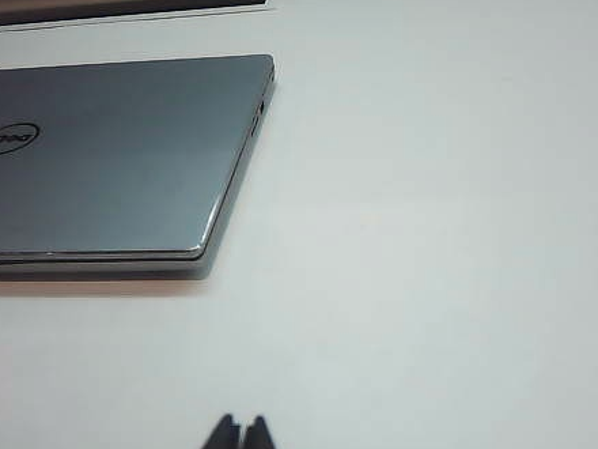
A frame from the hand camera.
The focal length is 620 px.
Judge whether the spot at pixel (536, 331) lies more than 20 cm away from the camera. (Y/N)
Y
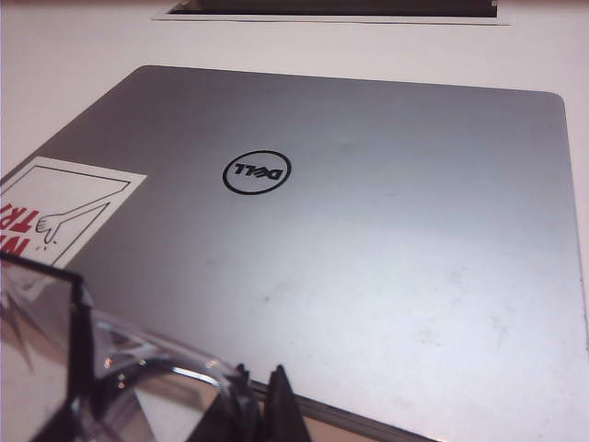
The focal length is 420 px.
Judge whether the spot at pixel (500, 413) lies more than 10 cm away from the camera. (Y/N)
Y
